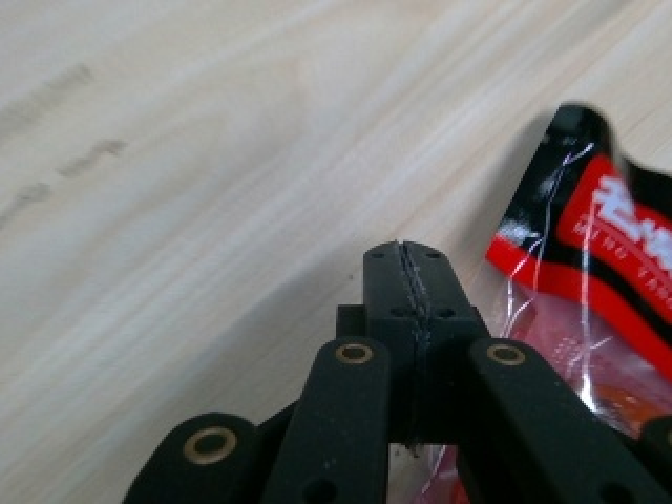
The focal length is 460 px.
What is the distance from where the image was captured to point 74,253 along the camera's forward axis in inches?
5.03

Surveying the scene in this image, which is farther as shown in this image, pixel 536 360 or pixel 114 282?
pixel 114 282

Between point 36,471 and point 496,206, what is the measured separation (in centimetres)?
14.0

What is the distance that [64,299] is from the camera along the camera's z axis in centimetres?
12.4

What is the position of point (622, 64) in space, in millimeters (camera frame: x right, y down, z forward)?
(102, -67, 155)

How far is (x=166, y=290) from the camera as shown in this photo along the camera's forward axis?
12.6 cm

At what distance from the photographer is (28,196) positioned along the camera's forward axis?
0.434 ft

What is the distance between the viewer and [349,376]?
2.60 inches

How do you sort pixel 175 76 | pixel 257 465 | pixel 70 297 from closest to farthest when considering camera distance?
pixel 257 465 → pixel 70 297 → pixel 175 76

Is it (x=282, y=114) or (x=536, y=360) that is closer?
(x=536, y=360)

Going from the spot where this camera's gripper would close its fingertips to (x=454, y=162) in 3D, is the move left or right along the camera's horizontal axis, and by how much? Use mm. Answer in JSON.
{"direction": "right", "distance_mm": 21}

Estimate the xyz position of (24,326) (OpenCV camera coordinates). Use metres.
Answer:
(-0.081, 0.019, 0.122)

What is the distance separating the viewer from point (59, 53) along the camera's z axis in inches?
5.79

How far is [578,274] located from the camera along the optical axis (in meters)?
0.125

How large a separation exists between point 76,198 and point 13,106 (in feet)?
0.124

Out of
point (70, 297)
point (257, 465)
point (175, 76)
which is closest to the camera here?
point (257, 465)

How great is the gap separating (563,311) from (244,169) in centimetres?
9.7

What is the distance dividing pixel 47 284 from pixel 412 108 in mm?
118

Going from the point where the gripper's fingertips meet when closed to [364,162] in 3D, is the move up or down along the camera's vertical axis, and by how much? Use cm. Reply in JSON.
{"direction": "up", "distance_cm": 3.4}

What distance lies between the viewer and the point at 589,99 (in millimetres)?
150

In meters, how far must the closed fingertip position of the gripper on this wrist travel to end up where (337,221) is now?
0.031

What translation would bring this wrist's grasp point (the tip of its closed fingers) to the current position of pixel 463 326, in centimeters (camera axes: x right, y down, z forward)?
(0.5, 0.6, -3.5)

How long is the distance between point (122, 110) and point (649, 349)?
16.0 centimetres

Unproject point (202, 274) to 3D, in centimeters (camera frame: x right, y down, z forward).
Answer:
(-3.6, 0.6, 12.7)

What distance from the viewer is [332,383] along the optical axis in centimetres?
6.5

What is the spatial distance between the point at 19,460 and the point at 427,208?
4.85 inches

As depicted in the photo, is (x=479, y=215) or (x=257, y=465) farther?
(x=479, y=215)
